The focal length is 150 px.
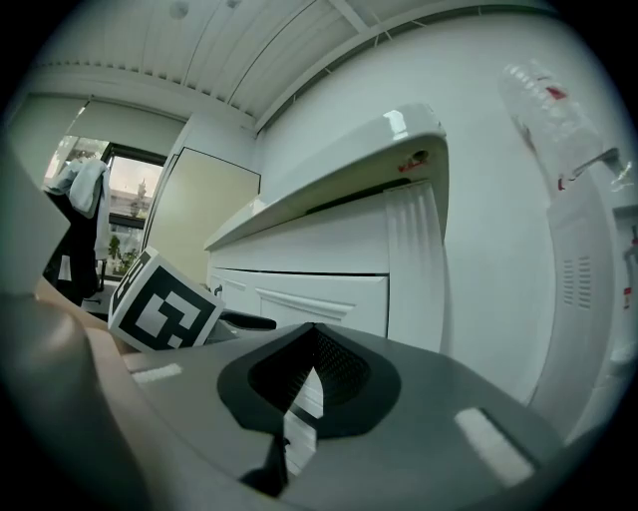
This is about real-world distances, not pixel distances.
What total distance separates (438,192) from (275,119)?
2.468 meters

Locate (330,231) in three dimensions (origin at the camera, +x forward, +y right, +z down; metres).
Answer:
(0.195, 0.015, -0.028)

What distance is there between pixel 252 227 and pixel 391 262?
270 millimetres

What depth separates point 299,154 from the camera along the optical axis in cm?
108.9

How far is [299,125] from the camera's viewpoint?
46.35 inches

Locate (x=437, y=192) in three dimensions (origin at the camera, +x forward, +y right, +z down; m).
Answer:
(0.140, 0.136, -0.070)

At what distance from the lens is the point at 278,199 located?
19.6 cm

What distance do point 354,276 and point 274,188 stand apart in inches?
6.63

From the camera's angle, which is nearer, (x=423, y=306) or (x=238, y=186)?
(x=423, y=306)

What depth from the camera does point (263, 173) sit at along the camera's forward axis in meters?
1.529

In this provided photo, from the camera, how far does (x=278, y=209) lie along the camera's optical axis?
217 mm

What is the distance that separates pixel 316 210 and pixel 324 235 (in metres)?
0.043

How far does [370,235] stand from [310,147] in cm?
115.8

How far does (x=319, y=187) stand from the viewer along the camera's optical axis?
0.524ft

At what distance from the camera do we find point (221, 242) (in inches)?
18.32

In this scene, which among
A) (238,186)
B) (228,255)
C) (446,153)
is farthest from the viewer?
(238,186)

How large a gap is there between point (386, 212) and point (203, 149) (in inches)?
86.48

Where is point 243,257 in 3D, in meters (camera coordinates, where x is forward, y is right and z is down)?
(0.374, -0.199, 0.014)

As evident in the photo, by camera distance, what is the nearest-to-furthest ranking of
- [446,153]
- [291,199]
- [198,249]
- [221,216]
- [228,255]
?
[446,153], [291,199], [228,255], [198,249], [221,216]

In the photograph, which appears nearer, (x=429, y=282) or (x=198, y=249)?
(x=429, y=282)

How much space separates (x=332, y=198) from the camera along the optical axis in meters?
0.179

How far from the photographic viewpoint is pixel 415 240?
0.412 ft

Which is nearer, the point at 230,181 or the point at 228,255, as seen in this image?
the point at 228,255
